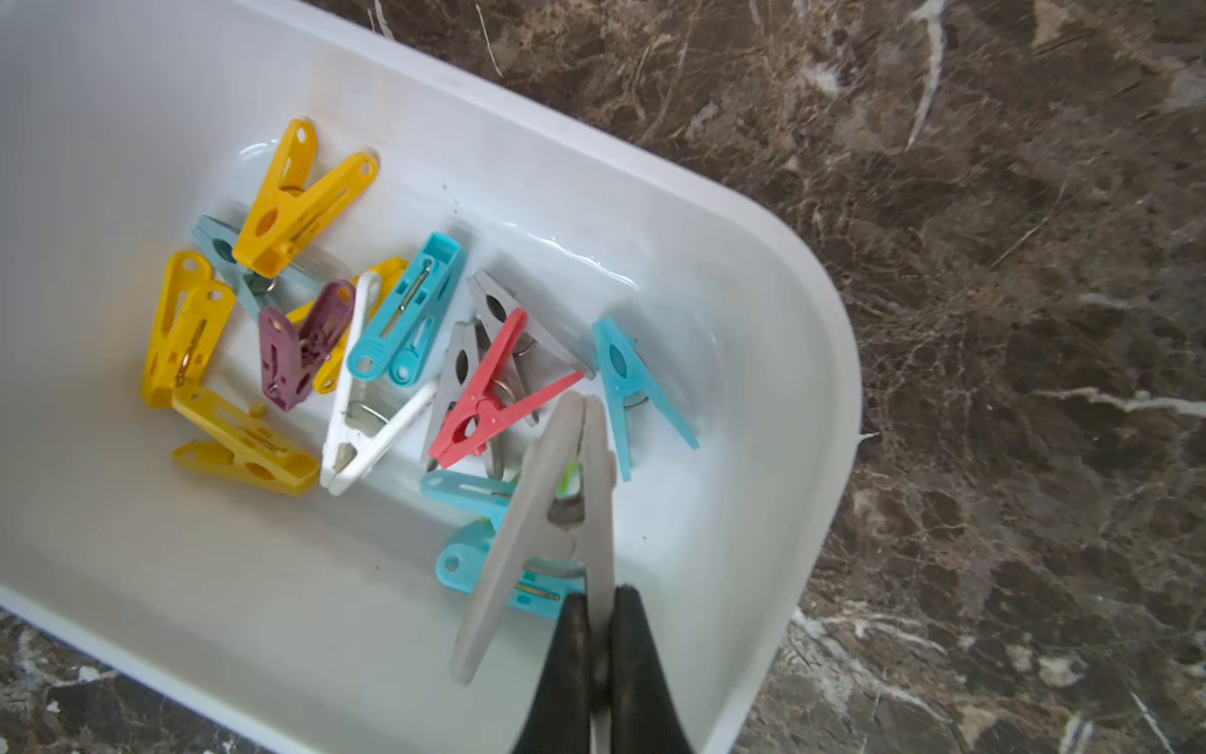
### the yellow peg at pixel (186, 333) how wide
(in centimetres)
Something like 2.3 centimetres.

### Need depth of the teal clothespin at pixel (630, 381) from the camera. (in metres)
Roughly 0.150 metres.

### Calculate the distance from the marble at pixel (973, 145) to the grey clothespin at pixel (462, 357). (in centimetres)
roughly 20.1 centimetres

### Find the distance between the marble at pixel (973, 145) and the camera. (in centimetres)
The camera is 15.5 centimetres from the marble at pixel (973, 145).

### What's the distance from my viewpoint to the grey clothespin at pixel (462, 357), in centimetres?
I'd estimate 15.5 centimetres.

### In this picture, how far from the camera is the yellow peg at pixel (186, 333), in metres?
I'd estimate 0.155 metres.

